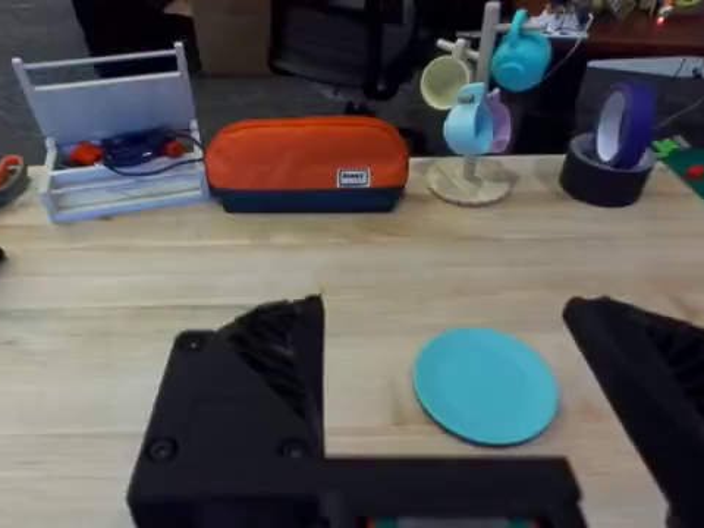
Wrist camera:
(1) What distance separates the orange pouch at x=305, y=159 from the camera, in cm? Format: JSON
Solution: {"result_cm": 59.4}
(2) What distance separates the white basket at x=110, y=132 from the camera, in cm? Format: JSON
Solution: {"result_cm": 67.0}
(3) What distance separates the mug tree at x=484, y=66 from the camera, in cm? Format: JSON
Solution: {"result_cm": 57.4}
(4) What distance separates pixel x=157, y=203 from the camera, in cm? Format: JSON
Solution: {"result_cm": 63.0}
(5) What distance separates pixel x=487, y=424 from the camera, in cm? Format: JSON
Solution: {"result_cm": 41.8}
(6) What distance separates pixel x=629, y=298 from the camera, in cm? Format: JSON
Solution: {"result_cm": 53.0}
